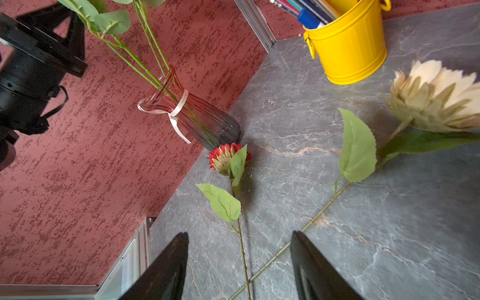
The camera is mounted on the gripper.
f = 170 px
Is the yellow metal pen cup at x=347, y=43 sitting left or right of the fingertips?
Right, judging by the image.
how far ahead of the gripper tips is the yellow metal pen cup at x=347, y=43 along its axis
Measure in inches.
8.7 in.
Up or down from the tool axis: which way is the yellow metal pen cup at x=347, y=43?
Shift up.
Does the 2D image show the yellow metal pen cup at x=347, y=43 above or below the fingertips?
In the 2D image, the yellow metal pen cup at x=347, y=43 is above the fingertips.
